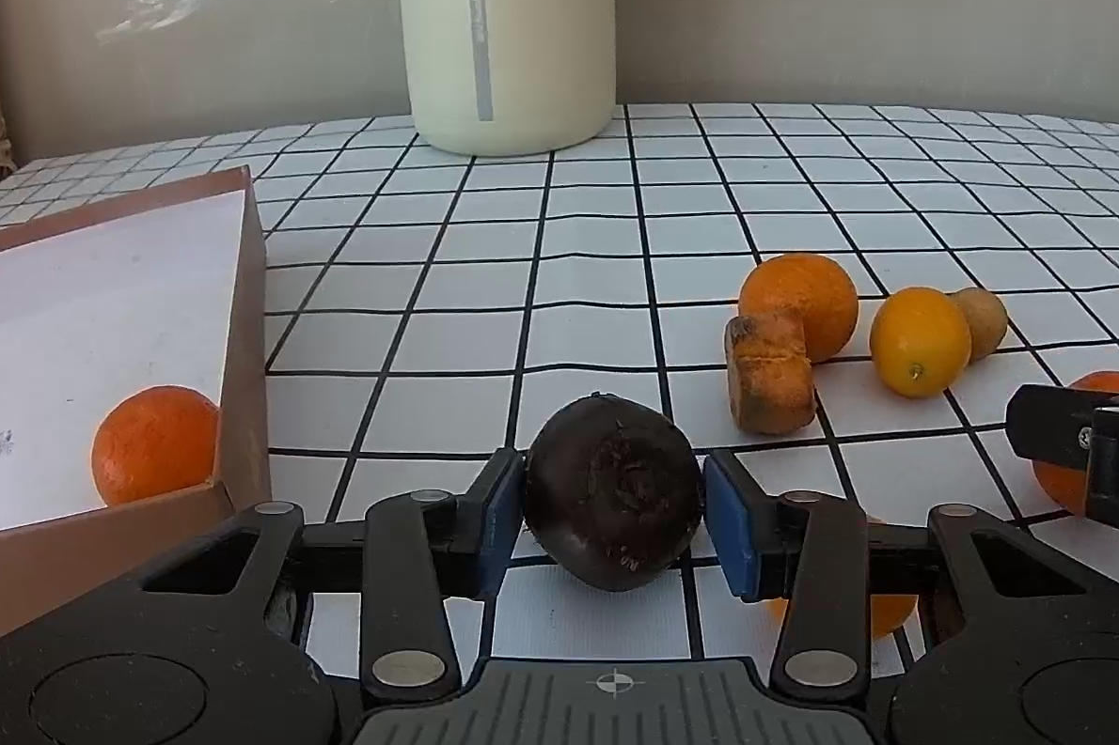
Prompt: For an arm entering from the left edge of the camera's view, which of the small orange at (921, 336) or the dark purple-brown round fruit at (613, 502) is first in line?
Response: the dark purple-brown round fruit

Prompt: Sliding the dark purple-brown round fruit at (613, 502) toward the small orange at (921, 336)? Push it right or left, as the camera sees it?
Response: right

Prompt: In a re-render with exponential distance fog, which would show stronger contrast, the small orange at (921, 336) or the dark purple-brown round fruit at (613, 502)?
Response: the dark purple-brown round fruit

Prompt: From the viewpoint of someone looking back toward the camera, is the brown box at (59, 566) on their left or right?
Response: right

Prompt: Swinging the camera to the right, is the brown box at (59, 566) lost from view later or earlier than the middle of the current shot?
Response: earlier

